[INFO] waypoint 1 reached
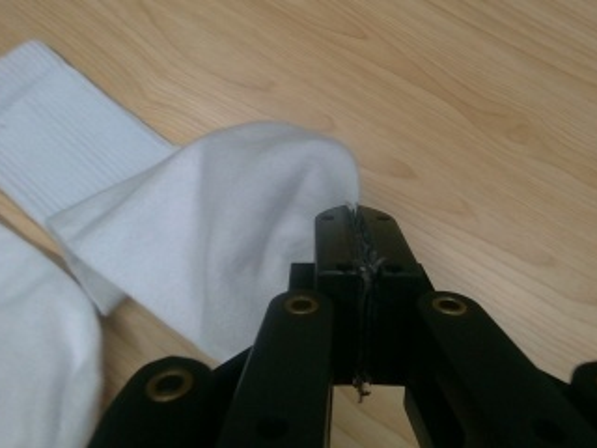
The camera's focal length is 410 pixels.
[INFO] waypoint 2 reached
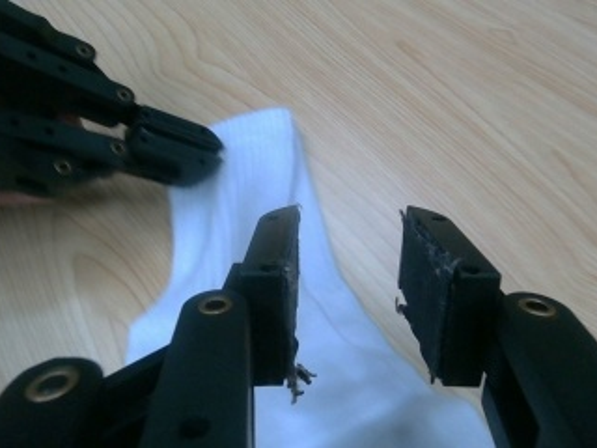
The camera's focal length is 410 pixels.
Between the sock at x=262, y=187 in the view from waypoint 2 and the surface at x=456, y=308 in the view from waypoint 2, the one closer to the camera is the surface at x=456, y=308 in the view from waypoint 2.
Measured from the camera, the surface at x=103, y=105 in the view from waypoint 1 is 220 millimeters away.
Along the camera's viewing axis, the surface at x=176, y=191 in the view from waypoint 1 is 181 millimeters out.
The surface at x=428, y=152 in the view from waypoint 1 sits 220 millimeters from the camera.
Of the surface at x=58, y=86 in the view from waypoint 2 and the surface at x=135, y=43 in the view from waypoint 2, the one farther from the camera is the surface at x=135, y=43 in the view from waypoint 2.
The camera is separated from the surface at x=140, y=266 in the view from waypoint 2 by 191 millimeters.
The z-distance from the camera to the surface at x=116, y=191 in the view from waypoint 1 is 200 millimeters.
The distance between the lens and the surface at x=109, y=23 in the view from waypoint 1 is 237 millimeters.
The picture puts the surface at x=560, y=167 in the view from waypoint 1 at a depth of 221 millimeters.
